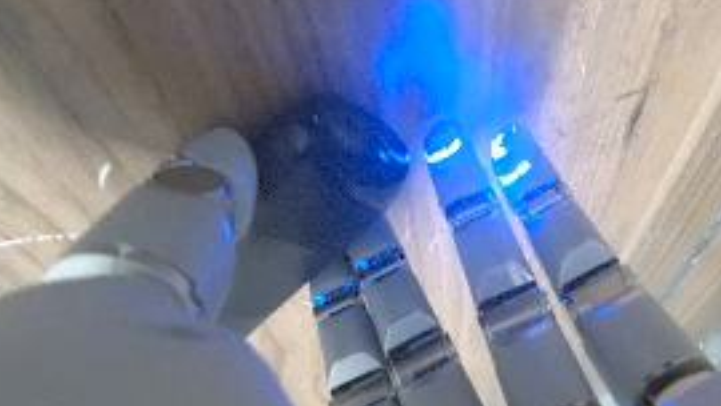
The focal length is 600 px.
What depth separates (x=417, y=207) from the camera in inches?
8.10

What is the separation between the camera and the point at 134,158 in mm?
145

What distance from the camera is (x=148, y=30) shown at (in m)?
0.12

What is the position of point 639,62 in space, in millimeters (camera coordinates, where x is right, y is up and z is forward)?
(94, 43, 197)

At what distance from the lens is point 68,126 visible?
0.13 m

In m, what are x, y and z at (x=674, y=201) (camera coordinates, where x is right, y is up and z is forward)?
(0.171, 0.001, 0.305)

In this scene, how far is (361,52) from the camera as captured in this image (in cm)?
14.7

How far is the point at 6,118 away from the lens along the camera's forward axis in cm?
12.6

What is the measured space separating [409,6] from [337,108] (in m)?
0.03

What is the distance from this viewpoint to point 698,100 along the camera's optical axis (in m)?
0.23

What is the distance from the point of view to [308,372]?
273 mm

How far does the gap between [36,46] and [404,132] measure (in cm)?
8.7

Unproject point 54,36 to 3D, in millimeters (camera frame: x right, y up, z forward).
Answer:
(-51, 25, 119)

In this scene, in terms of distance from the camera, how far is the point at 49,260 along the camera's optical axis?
0.16 m

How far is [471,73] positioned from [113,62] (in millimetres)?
87
